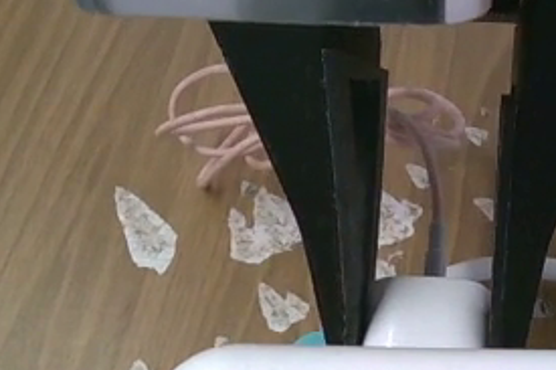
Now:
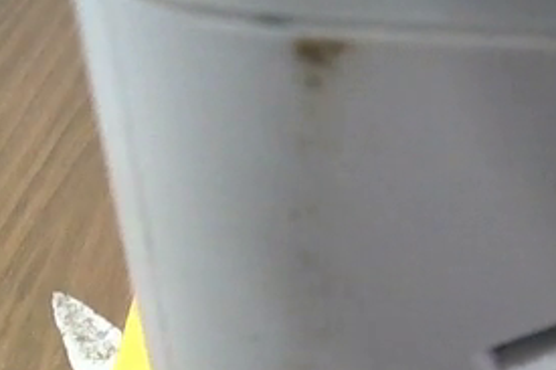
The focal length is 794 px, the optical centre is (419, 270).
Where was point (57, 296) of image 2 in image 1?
[119, 190]
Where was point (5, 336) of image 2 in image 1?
[77, 225]
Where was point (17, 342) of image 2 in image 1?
[87, 231]
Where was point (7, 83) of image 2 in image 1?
out of view
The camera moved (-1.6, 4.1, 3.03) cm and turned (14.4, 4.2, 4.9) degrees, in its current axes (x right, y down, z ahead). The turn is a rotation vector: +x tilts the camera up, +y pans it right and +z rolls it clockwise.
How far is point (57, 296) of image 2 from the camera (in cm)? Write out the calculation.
Match in image 1: (119, 190)
Lens distortion: small
Corrected for the turn = (119, 190) rotated by (-14.4, -4.2, -4.9) degrees = (49, 421)
Parallax in y = 421 − 296 = 125 px
Pixels from centre = 421 − 270 = 151 px
Depth = (focal length × move down − pixels from centre × move ahead) / parallax = (794 × 4.1 − 151 × 3.03) / 125 = (3255.4 − 457.53) / 125 = 2797.87 / 125 = 22.4 cm
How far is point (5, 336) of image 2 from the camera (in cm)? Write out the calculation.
Match in image 1: (77, 225)
Lens distortion: small
Corrected for the turn = (77, 225) rotated by (-14.4, -4.2, -4.9) degrees = (3, 463)
Parallax in y = 463 − 336 = 127 px
Pixels from centre = 463 − 270 = 193 px
Depth = (focal length × move down − pixels from centre × move ahead) / parallax = (794 × 4.1 − 193 × 3.03) / 127 = (3255.4 − 584.79) / 127 = 2670.61 / 127 = 21.0 cm
